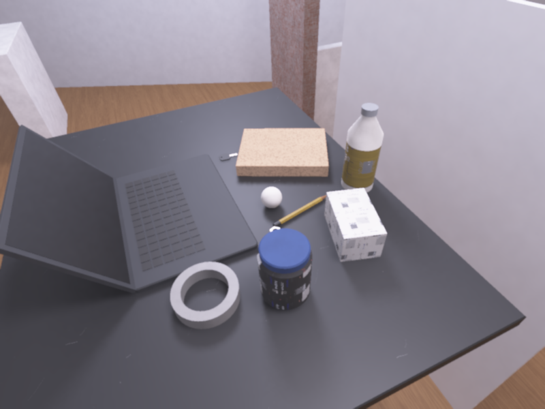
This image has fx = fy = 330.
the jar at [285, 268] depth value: 0.449 m
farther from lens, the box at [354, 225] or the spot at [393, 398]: The spot at [393, 398]
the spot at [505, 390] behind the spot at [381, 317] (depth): 0.693 m
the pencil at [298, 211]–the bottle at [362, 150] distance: 0.171 m
